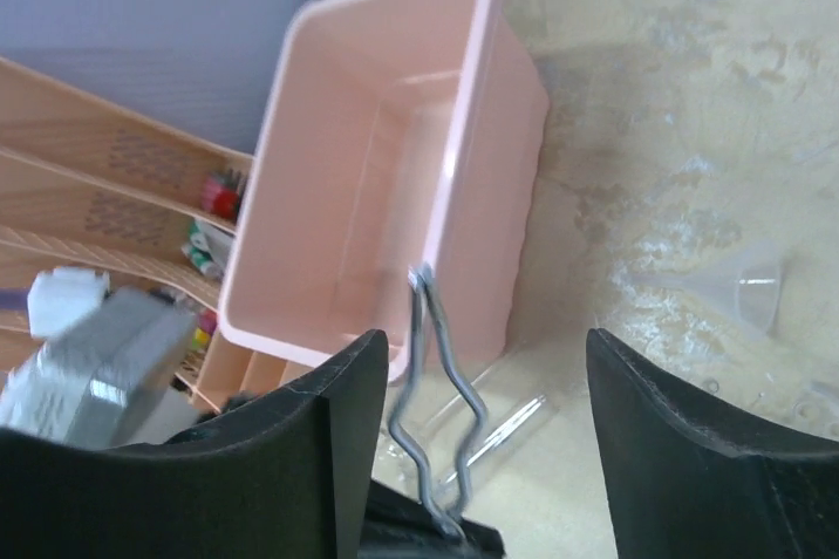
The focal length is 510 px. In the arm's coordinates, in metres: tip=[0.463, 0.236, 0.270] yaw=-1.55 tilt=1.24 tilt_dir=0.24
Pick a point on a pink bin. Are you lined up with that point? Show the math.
Pink bin: at (390, 184)
Where the gripper would land, going straight down: (674, 392)
Offset right in the picture ≈ -0.260 m
Offset up in the picture ≈ 0.219 m
Picture right, in the arm's axes = (cos(yaw), sin(yaw)) = (cos(-1.55), sin(-1.55)) = (0.021, -1.000)
Picture up, in the arm's axes = (-sin(yaw), cos(yaw)) = (1.000, 0.021)
Move = offset right · picture right + offset up · picture up = -0.260 · (0.021, -1.000) + 0.219 · (1.000, 0.021) = (0.214, 0.265) m
Target = tip + move = (0.463, 0.236) + (0.214, 0.265) = (0.677, 0.501) m
Distance to move = √(0.214² + 0.265²) = 0.341 m
Lined up (within 0.02 m)? 0.341 ≥ 0.02, so no
